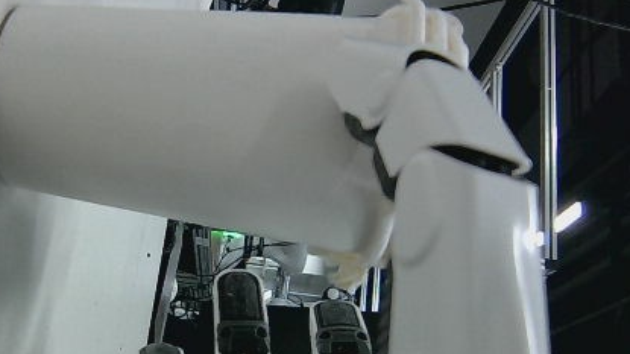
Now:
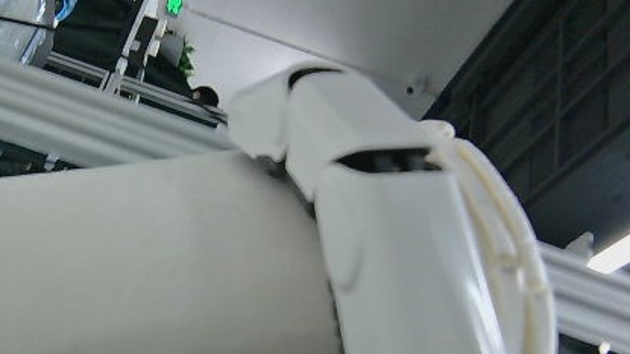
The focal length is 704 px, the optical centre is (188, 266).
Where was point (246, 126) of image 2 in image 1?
moved
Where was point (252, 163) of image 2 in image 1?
moved
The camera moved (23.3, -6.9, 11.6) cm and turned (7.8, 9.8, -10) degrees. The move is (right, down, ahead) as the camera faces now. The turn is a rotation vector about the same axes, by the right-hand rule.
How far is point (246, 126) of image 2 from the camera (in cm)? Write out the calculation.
Match in image 1: it moved, so can't triangulate
Depth by eye: about 13.2 cm
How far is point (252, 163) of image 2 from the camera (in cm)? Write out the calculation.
Match in image 1: it moved, so can't triangulate
Depth by eye: about 13.4 cm
